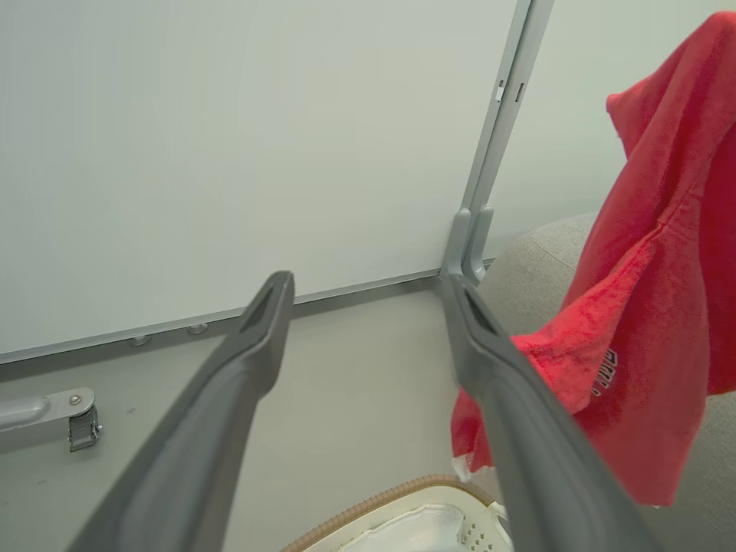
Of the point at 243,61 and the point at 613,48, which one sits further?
the point at 613,48

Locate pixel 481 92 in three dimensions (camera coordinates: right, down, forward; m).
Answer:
(0.195, -0.317, 0.643)

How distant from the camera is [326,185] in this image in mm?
606

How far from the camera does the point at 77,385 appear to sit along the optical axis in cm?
56.8

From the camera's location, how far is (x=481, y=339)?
0.292ft

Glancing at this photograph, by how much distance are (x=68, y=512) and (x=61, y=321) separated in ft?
0.82

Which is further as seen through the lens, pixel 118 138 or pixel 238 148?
pixel 238 148

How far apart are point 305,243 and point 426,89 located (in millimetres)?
319

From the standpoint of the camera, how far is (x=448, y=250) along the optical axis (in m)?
0.83

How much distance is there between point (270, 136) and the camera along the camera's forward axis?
51.6cm

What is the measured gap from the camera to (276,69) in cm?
47.0

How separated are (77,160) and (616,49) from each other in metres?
0.93

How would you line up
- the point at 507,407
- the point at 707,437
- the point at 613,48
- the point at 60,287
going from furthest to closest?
the point at 613,48 → the point at 60,287 → the point at 707,437 → the point at 507,407

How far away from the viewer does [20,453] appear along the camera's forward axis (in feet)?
1.55

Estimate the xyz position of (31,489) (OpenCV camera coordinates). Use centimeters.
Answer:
(-42.2, 26.9, 44.5)

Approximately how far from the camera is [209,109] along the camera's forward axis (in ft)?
1.51

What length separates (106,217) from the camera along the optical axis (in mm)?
472

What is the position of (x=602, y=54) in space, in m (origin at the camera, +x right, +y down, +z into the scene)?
(0.449, -0.426, 0.705)

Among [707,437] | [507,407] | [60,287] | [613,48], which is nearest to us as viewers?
[507,407]

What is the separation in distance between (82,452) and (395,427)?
0.45 m

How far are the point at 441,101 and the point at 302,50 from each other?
25.2cm

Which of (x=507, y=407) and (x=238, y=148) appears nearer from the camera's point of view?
(x=507, y=407)

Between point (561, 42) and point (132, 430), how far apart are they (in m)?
0.94
